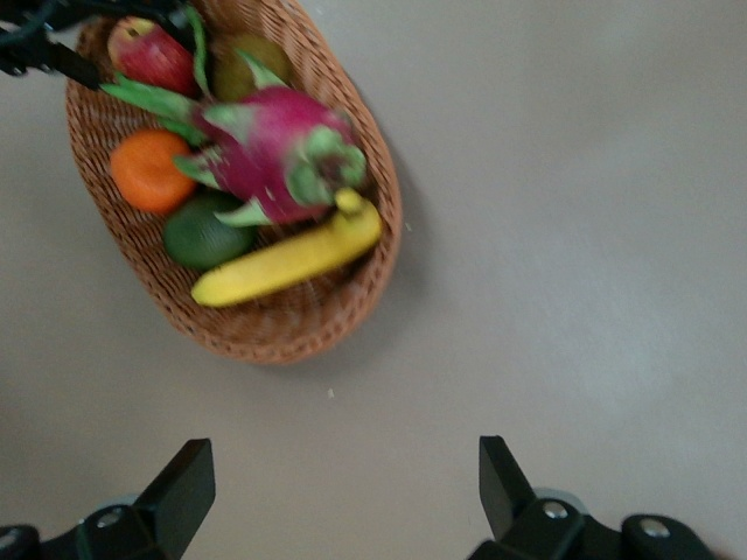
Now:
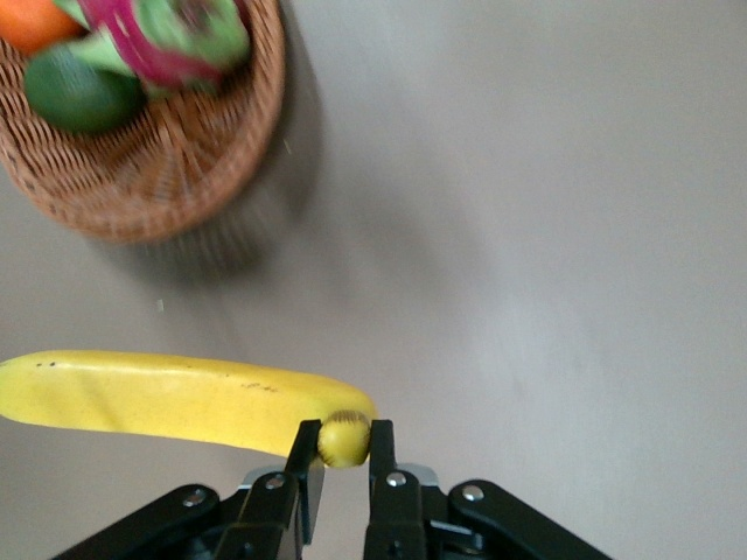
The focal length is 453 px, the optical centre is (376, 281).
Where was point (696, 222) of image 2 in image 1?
out of view
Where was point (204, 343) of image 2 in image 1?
[379, 417]
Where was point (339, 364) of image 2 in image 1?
[507, 402]
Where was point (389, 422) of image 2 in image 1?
on the gripper
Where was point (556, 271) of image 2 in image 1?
[682, 270]
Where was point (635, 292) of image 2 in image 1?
out of view
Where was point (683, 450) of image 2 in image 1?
out of view
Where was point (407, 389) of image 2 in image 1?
[575, 406]
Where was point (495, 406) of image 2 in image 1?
[659, 401]
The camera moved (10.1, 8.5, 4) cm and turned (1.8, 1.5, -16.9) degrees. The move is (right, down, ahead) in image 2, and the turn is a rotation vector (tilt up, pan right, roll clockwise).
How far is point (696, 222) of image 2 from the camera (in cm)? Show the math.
Same point in image 1: out of view, so can't triangulate
Depth by eye ≈ 32.6 cm
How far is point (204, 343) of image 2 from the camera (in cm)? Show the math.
Same point in image 1: (379, 417)
Lens distortion: small
With the camera's turn undone = (379, 417) rotated by (-1.8, -1.5, 16.9) degrees = (325, 426)
Parallax in x = 325 - 204 = 121 px
Pixels from centre = 325 - 376 = -51 px
Depth = (focal length · move right - pixels from centre · move ahead) / parallax = (453 · 10.1 - (-51) · 4) / 121 = (4575.3 - (-204)) / 121 = 4779.3 / 121 = 39.5 cm
